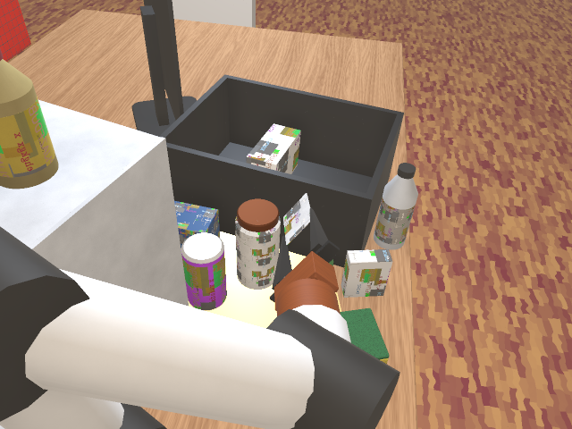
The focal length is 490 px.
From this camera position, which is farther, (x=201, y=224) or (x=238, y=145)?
(x=238, y=145)

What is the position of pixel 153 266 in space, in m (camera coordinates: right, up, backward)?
(-0.175, -0.069, -0.649)

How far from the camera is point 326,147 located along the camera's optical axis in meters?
1.099

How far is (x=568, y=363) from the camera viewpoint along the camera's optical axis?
155.1cm

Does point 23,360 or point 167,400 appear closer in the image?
point 23,360

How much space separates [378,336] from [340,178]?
43.3 centimetres

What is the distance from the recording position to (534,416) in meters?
1.412

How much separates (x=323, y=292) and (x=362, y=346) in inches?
10.95

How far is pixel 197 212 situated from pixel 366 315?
13.58 inches

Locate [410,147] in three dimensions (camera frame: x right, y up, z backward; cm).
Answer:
(61.9, 33.1, -243.8)

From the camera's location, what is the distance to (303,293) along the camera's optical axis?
0.500 meters

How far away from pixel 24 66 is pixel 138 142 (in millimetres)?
1113

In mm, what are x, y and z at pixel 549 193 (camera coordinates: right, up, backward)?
(1184, 94, -2209)

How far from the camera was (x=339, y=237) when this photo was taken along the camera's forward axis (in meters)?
0.857

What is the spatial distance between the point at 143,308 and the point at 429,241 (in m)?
1.734

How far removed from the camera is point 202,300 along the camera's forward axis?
791 millimetres

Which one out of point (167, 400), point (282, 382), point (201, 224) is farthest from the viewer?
point (201, 224)

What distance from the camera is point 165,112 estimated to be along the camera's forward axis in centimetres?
119.8

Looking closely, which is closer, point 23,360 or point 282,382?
point 23,360

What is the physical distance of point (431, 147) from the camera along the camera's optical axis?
2452mm

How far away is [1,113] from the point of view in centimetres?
44.8

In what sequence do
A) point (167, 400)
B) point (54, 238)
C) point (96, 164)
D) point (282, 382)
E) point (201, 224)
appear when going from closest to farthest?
1. point (167, 400)
2. point (282, 382)
3. point (54, 238)
4. point (96, 164)
5. point (201, 224)

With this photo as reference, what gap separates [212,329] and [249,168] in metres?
0.497
